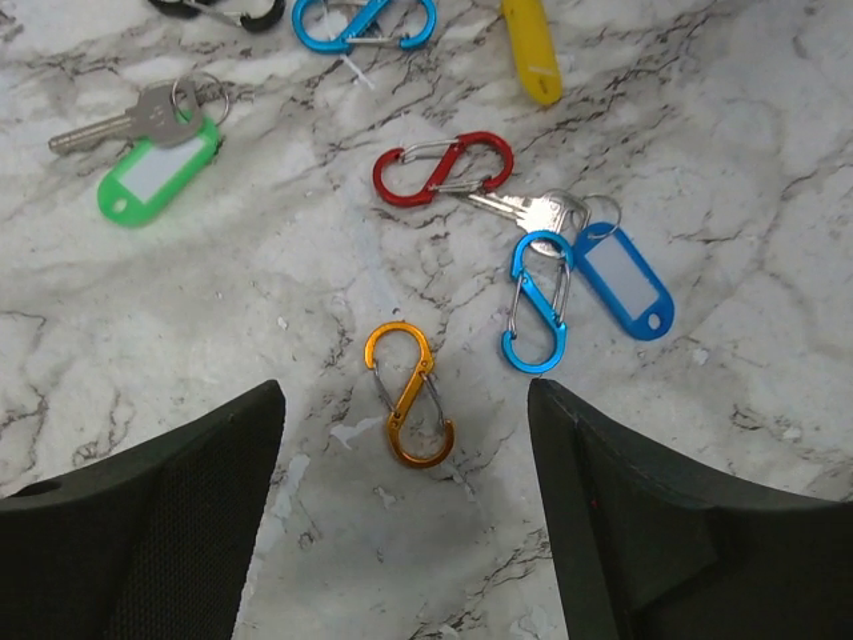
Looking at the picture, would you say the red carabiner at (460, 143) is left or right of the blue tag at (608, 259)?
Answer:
left
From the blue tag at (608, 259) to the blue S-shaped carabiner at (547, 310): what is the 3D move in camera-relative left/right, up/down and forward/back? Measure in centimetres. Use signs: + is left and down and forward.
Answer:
[2.3, 1.9, -0.5]
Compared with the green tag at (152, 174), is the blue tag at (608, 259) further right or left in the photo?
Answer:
right
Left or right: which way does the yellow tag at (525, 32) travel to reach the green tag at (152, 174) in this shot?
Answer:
left
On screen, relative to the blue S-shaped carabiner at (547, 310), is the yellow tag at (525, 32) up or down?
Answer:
up
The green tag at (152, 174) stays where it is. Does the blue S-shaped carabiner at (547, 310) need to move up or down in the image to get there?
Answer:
up
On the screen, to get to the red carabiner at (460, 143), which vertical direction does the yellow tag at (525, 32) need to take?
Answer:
down
